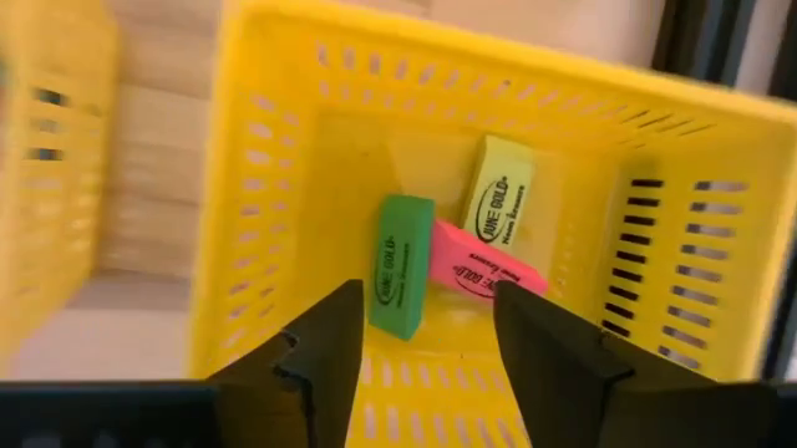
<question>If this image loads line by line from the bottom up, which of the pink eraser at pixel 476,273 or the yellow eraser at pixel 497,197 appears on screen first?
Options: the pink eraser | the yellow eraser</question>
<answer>the pink eraser</answer>
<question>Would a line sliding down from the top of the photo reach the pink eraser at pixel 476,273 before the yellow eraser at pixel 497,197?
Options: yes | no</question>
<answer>no</answer>
